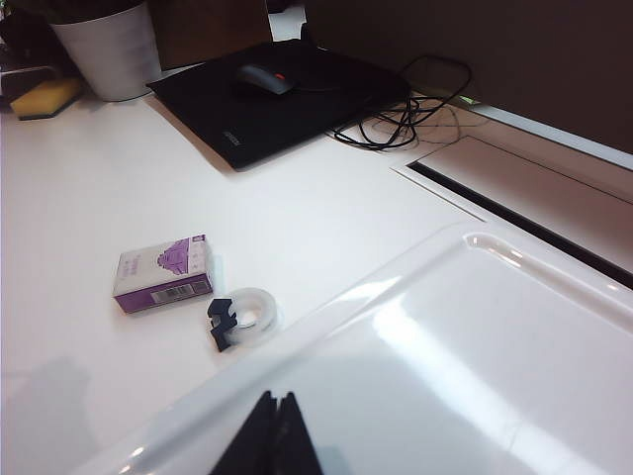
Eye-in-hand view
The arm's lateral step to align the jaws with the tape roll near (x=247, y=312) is 5 centimeters to the left.
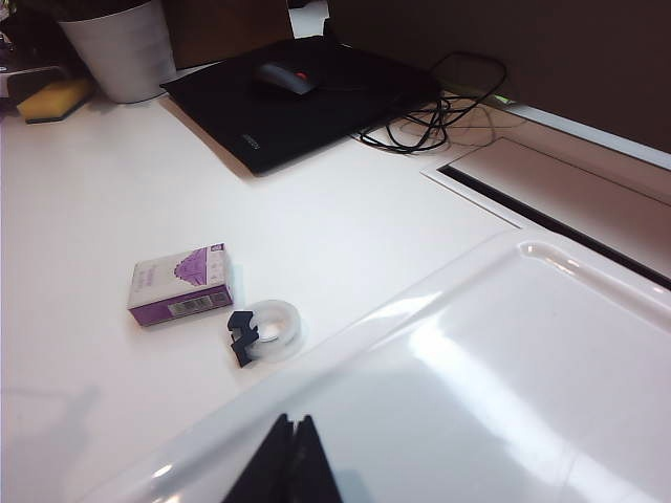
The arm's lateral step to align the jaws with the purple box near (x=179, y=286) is 12 centimeters to the left.
